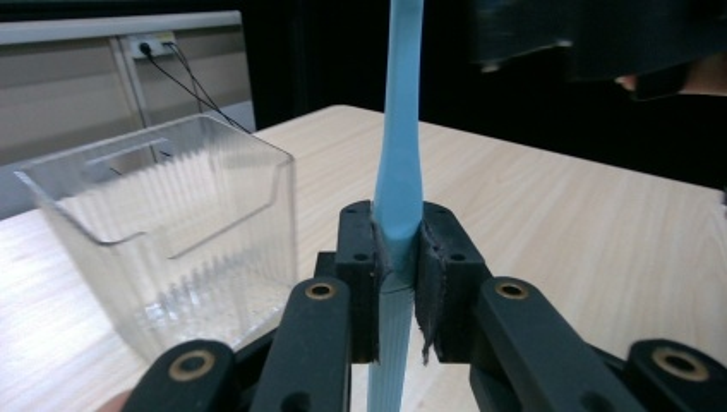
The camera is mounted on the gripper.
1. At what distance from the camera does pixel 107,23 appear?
1.232 m
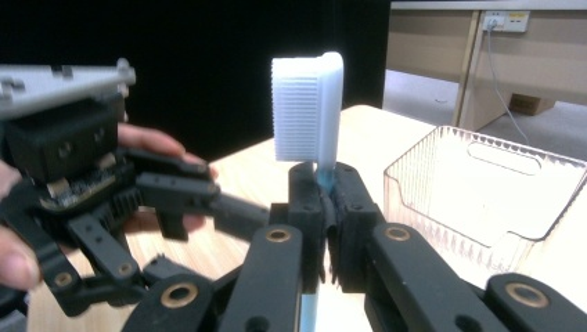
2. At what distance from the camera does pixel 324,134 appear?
0.090 m
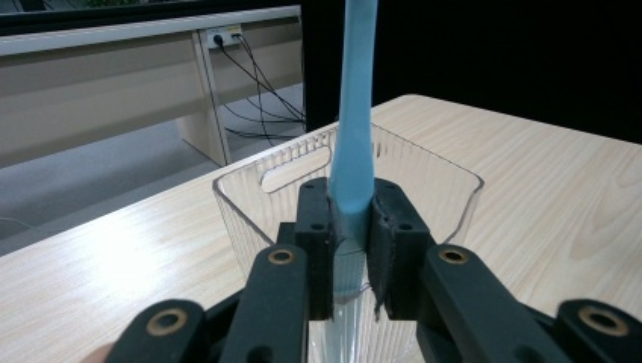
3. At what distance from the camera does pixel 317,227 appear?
0.080 m
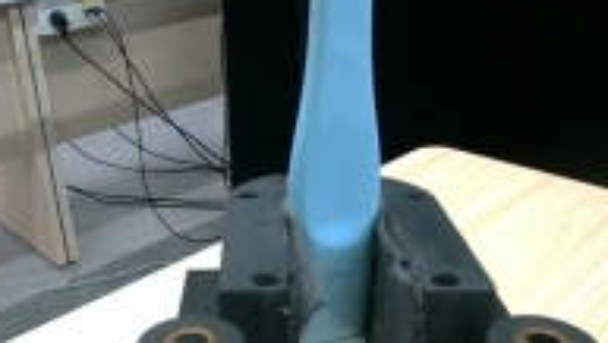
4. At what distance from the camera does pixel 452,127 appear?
1.251 m
